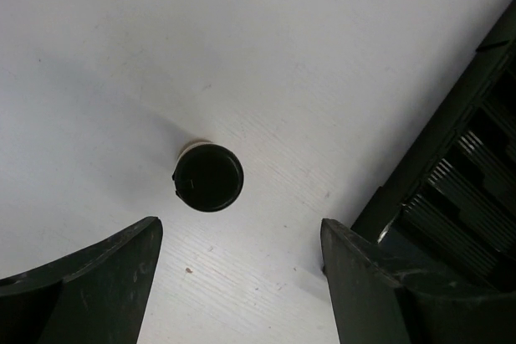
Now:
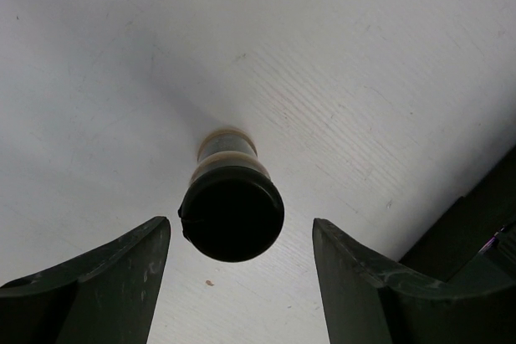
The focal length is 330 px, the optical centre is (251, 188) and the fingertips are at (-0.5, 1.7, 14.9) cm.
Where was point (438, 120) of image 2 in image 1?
[354, 129]
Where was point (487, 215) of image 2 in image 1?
[395, 195]
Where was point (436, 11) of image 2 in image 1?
[341, 54]
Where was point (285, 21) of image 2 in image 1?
[238, 61]
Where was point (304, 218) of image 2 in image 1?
[263, 209]
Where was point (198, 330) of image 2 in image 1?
[180, 316]
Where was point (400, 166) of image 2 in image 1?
[331, 164]
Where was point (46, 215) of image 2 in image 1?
[50, 216]
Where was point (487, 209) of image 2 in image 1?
[395, 191]
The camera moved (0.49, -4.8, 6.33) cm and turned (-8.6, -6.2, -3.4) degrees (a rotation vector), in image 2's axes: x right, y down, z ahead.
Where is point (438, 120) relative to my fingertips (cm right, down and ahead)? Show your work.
In image 1: (354, 129)
Lens distortion: small
Corrected for the turn = (354, 129) rotated by (8.6, 6.2, 3.4) degrees = (405, 80)
Shift in y = 80 - 120 = -40 px
Pixels from centre = 80 - 188 = -108 px
Depth = (focal length · move down - pixels from centre · move ahead) / shift = (330 · (-4.8) - (-108) · 6.33) / (-40) = (-1584 - (-683.64)) / (-40) = -900.36 / (-40) = 22.5 cm
Right of the camera ≈ 13.0 cm
Down from the camera ≈ -4.7 cm
From the fingertips = (right, down, depth) - fingertips = (13.0, -4.7, 22.5) - (-0.5, 1.7, 14.9) = (13.5, -6.4, 7.6) cm
Between the fingers? no
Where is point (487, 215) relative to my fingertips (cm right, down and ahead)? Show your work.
In image 1: (395, 195)
Lens distortion: small
Corrected for the turn = (395, 195) rotated by (8.6, 6.2, 3.4) degrees = (442, 154)
Shift in y = 154 - 215 = -61 px
Pixels from centre = 154 - 188 = -34 px
Depth = (focal length · move down - pixels from centre · move ahead) / shift = (330 · (-4.8) - (-34) · 6.33) / (-61) = (-1584 - (-215.22)) / (-61) = -1368.78 / (-61) = 22.4 cm
Right of the camera ≈ 16.4 cm
Down from the camera ≈ 1.9 cm
From the fingertips = (right, down, depth) - fingertips = (16.4, 1.9, 22.4) - (-0.5, 1.7, 14.9) = (16.9, 0.2, 7.5) cm
Between the fingers? no
